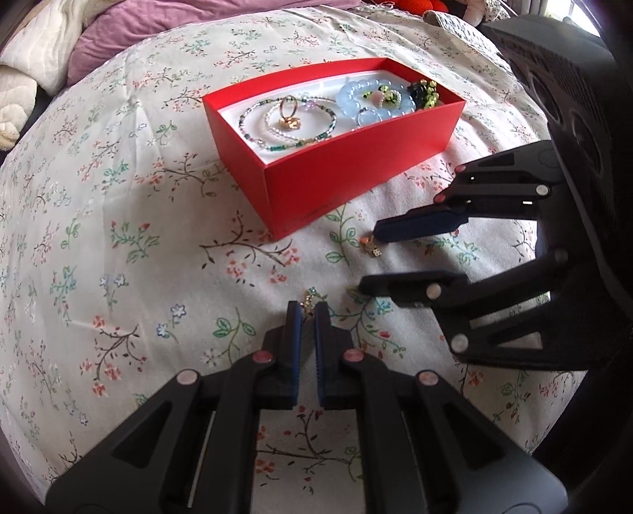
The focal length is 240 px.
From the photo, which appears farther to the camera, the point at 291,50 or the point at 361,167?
the point at 291,50

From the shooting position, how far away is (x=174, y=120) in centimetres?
19.4

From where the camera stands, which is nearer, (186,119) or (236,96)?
(236,96)

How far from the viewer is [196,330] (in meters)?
0.117

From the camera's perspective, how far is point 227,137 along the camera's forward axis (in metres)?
0.119

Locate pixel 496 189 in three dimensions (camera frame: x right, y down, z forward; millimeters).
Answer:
(94, -29, 90)

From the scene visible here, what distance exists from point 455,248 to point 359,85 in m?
0.145

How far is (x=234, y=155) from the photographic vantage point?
126mm

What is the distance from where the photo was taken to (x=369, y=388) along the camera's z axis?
64 millimetres

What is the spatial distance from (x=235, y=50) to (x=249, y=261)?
0.318 m

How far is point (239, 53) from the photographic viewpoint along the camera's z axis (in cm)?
24.7

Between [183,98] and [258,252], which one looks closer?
[258,252]

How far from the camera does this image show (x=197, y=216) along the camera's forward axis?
0.481ft

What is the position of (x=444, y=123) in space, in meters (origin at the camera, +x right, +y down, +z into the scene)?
(0.108, -0.098, 0.149)

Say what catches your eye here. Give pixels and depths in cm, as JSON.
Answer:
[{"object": "tiny glinting charm", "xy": [309, 297], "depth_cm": 13.1}, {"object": "red box", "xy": [348, 174], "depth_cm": 13.1}, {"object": "bedspread", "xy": [118, 237], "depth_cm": 13.7}]

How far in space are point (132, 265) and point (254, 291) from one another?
0.277ft

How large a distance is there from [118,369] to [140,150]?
188mm

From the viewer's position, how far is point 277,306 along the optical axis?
0.416 ft
